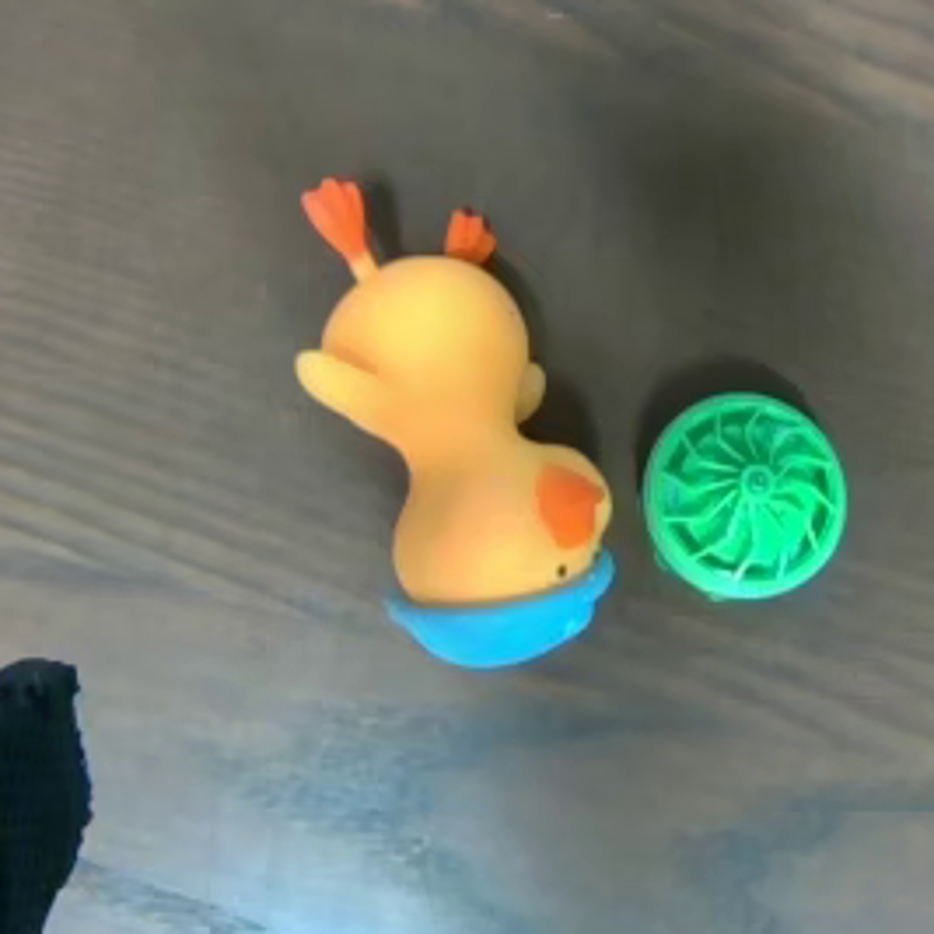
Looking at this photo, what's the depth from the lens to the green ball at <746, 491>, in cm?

28.1

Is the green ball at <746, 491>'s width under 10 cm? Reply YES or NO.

YES

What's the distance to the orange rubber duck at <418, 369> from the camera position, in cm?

26.8

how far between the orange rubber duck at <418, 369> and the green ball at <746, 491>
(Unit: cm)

8.6

